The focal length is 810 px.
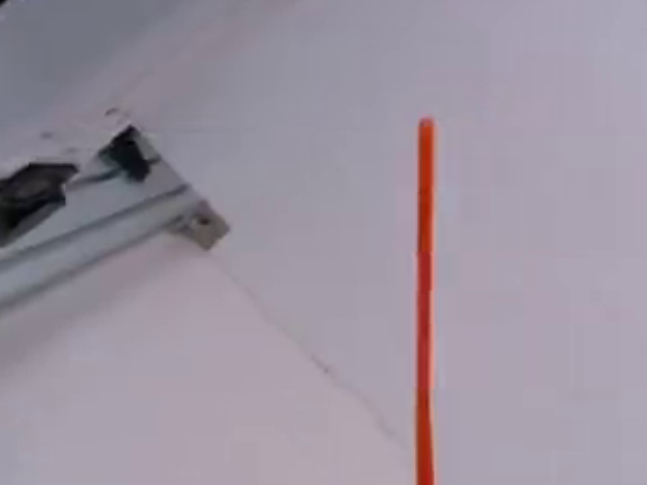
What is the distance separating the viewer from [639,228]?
77.6 cm

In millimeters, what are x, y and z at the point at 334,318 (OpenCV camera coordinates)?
(13, 82, 868)

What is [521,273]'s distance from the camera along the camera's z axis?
2.666ft

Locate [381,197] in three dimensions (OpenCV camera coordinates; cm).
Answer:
(6.1, -4.5, 82.8)

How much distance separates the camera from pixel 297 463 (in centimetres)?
71.3

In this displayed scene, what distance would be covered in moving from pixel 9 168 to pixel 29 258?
27.6cm

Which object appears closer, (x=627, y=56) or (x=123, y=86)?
(x=123, y=86)

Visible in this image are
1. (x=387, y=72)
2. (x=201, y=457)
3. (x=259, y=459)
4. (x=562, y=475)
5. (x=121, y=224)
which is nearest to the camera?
(x=201, y=457)

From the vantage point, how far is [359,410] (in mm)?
869

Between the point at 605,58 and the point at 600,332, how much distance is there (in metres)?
0.27

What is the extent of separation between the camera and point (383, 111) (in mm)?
809

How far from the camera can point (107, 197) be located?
73.9 centimetres

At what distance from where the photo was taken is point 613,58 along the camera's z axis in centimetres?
74.9

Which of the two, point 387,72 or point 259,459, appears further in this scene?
point 387,72

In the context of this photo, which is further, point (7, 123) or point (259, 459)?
point (259, 459)

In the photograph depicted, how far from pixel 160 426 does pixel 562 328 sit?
0.42 m

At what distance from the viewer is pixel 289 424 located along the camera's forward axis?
0.75 metres

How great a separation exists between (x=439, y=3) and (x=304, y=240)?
0.887 feet

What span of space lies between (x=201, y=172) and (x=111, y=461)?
0.38 meters

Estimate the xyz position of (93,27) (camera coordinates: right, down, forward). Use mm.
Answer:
(-81, -76, 309)

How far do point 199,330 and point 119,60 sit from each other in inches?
18.73

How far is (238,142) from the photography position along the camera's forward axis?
850mm

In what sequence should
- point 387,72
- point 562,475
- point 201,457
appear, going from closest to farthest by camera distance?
point 201,457 < point 387,72 < point 562,475
